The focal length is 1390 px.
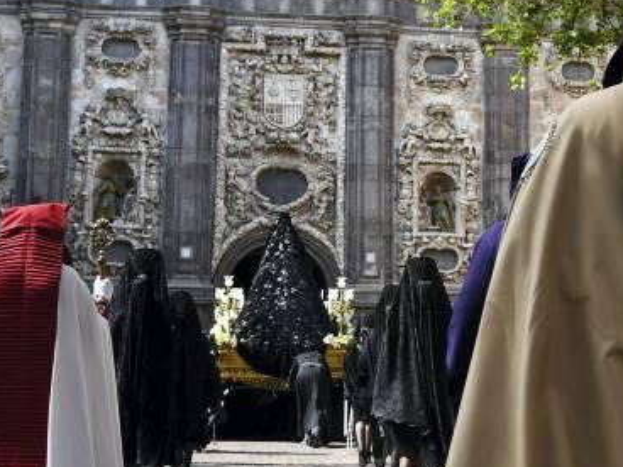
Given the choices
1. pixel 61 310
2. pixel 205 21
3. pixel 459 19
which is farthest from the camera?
pixel 205 21

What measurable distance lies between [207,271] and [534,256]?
100 feet

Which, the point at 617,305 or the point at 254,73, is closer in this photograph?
the point at 617,305

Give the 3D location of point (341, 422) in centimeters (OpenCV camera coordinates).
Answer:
(57, 364, 2668)

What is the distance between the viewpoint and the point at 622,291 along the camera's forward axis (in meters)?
3.27

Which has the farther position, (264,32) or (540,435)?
(264,32)

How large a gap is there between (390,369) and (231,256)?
22.6m

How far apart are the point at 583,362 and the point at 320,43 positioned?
32503 mm

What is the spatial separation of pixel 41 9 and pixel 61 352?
94.1 feet

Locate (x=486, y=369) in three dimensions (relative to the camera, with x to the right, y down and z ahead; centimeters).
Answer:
(42, 33, 335)

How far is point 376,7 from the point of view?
35.3 metres

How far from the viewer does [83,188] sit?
3402 cm

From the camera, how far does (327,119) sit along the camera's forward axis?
115ft

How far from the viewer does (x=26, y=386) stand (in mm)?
6703

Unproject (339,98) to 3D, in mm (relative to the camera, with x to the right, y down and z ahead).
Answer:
(704, -3397, 35199)

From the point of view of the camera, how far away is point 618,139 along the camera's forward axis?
3.38 metres

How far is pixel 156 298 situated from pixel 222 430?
52.4 ft

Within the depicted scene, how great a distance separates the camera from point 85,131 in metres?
34.1

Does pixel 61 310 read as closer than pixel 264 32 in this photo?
Yes

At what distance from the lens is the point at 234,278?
3515 cm

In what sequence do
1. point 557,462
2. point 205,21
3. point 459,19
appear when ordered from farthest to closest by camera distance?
1. point 205,21
2. point 459,19
3. point 557,462

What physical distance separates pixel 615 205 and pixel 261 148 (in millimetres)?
31688

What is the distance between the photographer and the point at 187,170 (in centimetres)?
3410
